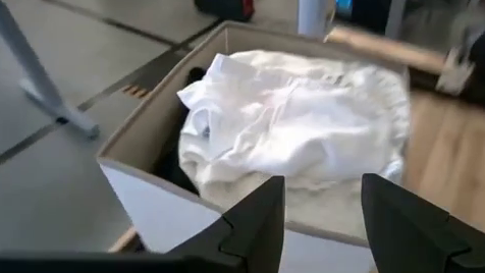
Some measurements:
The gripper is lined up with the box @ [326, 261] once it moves three centimetres to the right and seventeen centimetres down.
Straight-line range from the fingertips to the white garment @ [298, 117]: twenty-five centimetres.
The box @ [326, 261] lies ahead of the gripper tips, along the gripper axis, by sixteen centimetres.
